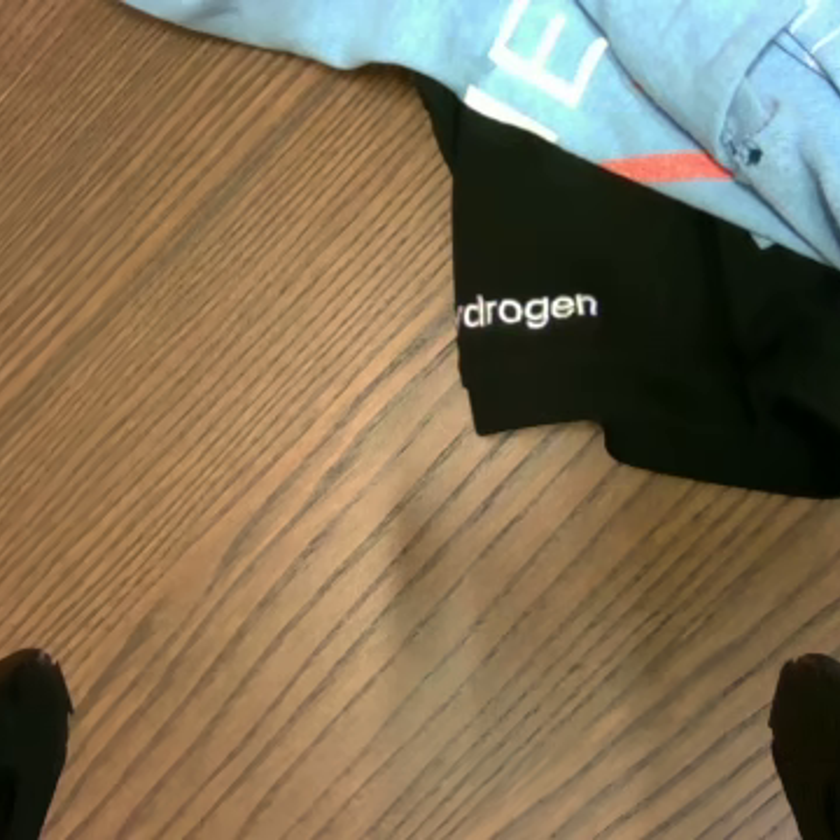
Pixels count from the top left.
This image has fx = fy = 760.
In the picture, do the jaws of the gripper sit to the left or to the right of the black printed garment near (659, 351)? Left
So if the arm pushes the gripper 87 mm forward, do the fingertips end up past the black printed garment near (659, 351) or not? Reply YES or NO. NO
